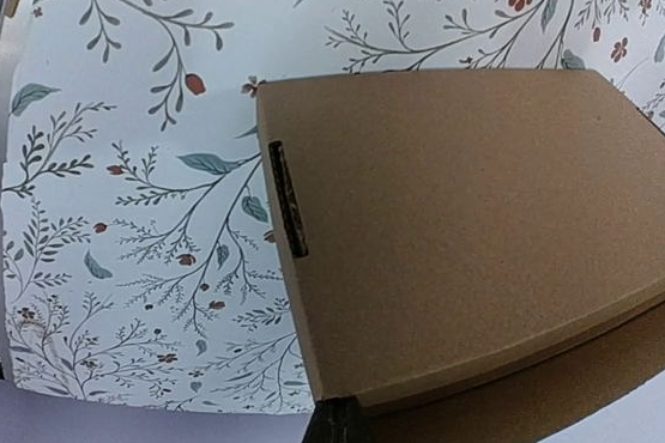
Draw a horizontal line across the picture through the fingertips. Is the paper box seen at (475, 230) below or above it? above
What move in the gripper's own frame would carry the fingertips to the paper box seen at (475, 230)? right: 4.2cm, up: 3.0cm, forward: 4.0cm
